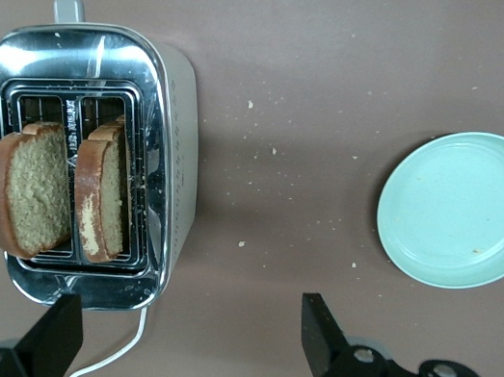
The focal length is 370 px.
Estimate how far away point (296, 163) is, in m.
0.469
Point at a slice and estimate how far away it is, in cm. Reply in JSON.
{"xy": [100, 180], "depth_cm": 26.2}
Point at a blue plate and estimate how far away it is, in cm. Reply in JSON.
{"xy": [449, 206], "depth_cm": 45.6}
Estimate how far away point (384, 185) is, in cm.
46.4
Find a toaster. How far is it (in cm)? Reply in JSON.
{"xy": [81, 74], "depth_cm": 28.5}
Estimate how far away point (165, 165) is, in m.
0.301
